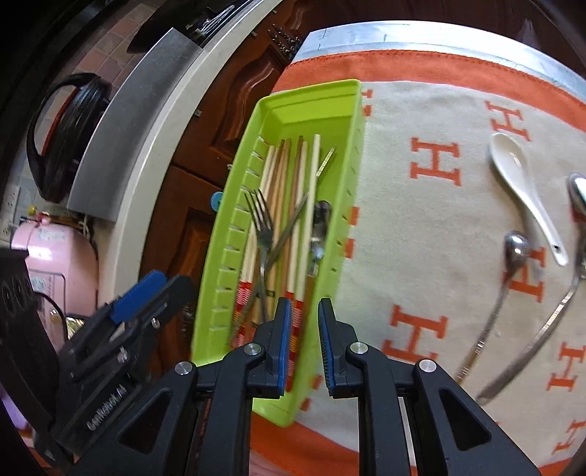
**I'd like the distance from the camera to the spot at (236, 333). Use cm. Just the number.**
21.7

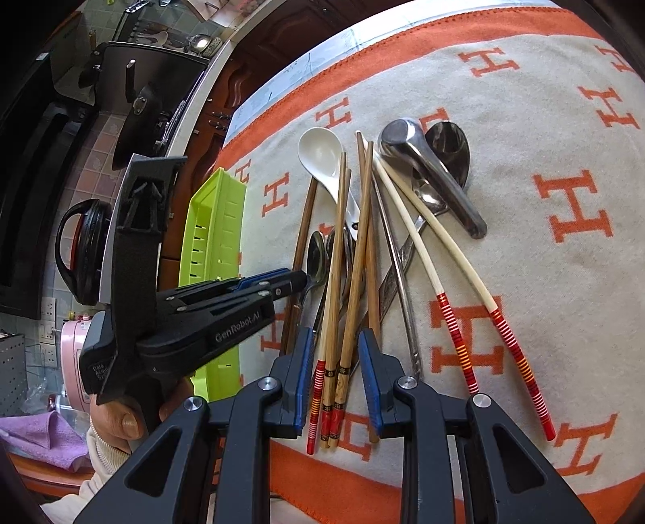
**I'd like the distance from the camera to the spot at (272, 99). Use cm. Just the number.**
33.4

